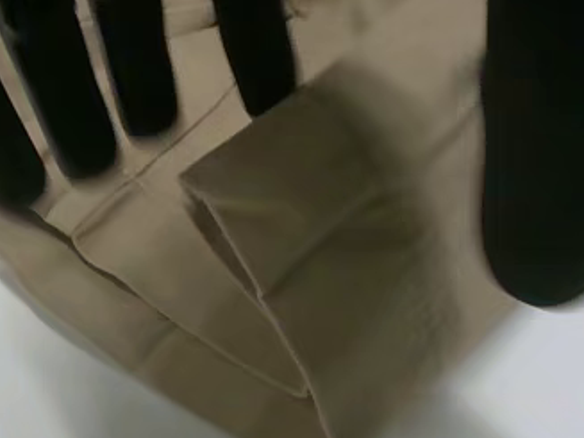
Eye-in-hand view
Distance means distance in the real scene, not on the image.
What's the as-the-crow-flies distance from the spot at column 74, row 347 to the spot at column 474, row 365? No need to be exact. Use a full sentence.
Between the spot at column 74, row 347 and the spot at column 474, row 365, the distance is 0.13m.
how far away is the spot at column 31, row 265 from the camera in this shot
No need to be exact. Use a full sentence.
Relative to the camera, the spot at column 31, row 265 sits at a depth of 0.26m.
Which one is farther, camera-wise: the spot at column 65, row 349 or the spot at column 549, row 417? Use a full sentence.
Depth comparison of the spot at column 65, row 349 and the spot at column 549, row 417: the farther is the spot at column 65, row 349.
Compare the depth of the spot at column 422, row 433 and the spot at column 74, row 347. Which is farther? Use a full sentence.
In terms of distance to the camera, between the spot at column 422, row 433 and the spot at column 74, row 347 the larger belongs to the spot at column 74, row 347.
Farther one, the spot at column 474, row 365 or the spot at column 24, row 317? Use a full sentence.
Measured from the camera, the farther of the spot at column 474, row 365 and the spot at column 24, row 317 is the spot at column 24, row 317.
